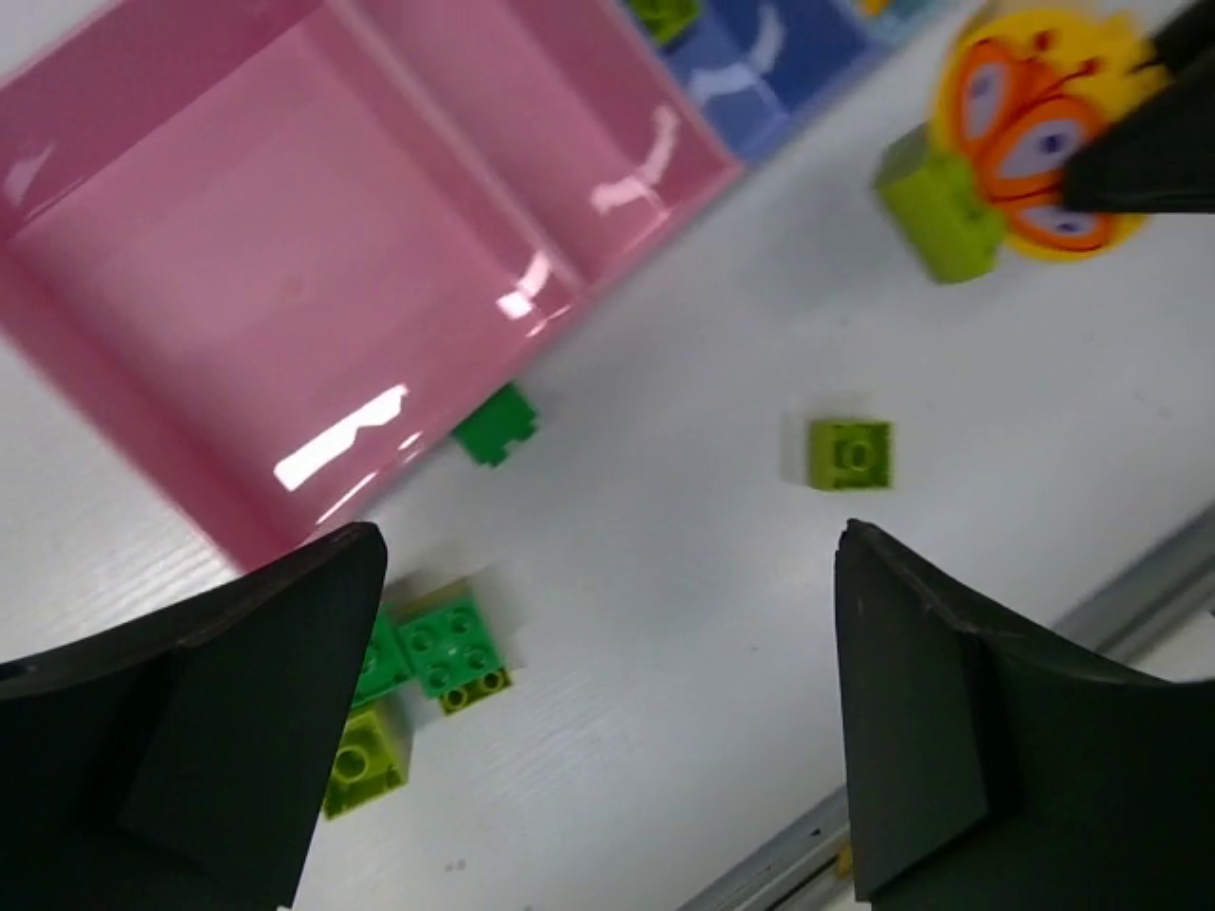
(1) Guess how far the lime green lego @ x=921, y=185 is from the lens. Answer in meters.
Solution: Roughly 0.184 meters.
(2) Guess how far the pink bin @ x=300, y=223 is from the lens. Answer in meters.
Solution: Roughly 0.303 meters.
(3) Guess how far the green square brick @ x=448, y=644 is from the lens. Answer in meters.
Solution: Roughly 0.288 meters.
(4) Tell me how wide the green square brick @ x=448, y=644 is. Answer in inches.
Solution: Somewhere near 1.2 inches.
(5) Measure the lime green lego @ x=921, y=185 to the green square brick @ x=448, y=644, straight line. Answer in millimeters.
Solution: It comes to 223 millimeters.
